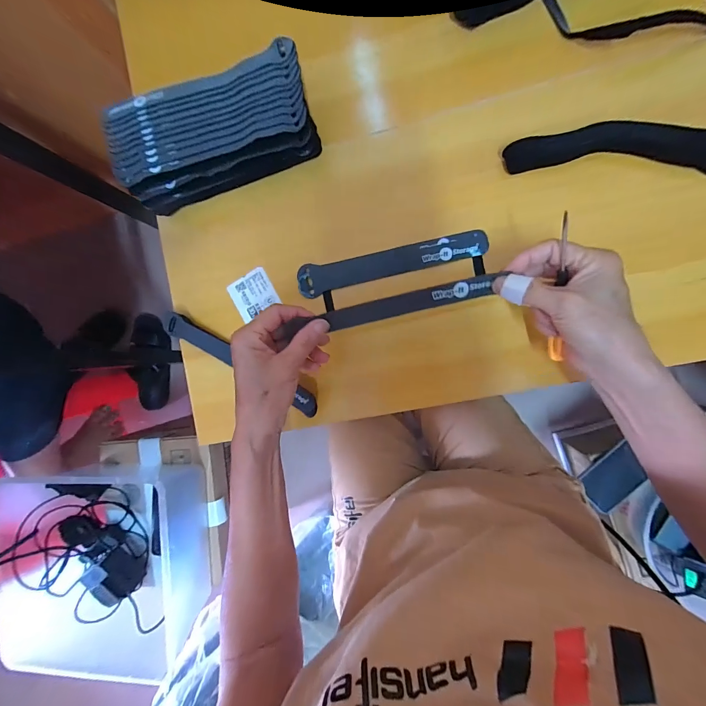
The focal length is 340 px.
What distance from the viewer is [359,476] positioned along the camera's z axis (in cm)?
45.8

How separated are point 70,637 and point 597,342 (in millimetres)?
896

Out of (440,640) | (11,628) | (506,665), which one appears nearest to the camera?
(506,665)

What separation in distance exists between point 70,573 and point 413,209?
2.762 ft

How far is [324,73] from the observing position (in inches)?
14.97

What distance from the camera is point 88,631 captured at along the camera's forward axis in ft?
1.982

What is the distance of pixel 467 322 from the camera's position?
365 millimetres

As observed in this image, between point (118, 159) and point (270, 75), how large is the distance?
0.553 ft

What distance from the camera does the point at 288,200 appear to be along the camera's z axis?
1.277ft

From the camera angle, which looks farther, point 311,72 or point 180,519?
point 180,519

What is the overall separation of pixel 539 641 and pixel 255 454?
21.8 centimetres

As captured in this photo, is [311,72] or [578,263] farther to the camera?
[311,72]

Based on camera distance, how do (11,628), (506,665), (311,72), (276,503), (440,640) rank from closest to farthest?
(506,665)
(440,640)
(276,503)
(311,72)
(11,628)

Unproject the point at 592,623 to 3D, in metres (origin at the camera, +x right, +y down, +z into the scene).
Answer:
(0.139, 0.156, 0.198)

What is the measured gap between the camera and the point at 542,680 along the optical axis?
0.182 m

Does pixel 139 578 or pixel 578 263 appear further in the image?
pixel 139 578

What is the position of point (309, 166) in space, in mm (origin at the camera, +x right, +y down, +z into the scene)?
(-49, -208, 381)

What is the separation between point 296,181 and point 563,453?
79.2 centimetres

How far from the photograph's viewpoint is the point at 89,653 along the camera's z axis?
598 millimetres

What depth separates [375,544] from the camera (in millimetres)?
370

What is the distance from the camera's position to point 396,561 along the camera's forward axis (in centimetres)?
35.2

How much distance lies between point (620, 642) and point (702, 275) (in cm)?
32.7

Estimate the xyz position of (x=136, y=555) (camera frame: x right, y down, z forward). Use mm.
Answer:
(-418, 391, 661)
